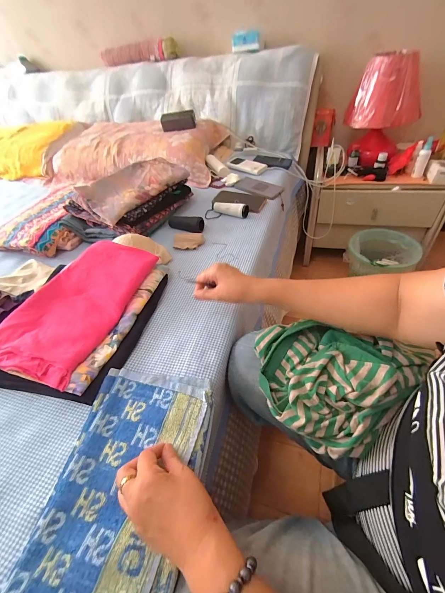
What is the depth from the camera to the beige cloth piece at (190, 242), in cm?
70.6
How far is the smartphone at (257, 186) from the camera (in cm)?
89.1
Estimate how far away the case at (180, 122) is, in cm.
101.3
